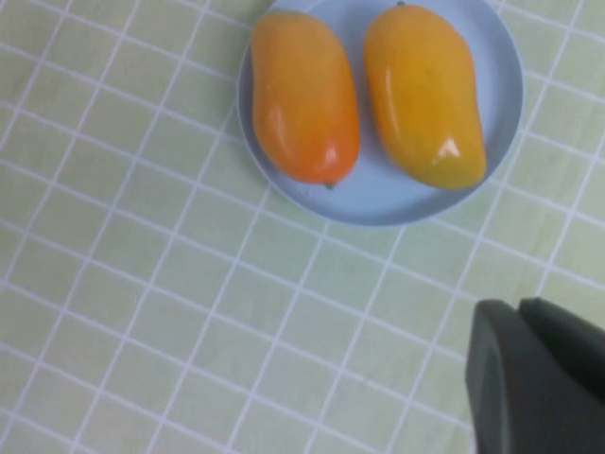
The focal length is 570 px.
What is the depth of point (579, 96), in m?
0.404
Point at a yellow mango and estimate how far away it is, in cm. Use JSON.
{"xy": [417, 59], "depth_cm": 35.6}
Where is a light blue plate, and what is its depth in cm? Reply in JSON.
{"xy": [376, 196], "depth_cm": 40.3}
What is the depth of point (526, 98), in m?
0.407
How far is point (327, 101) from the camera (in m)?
0.357
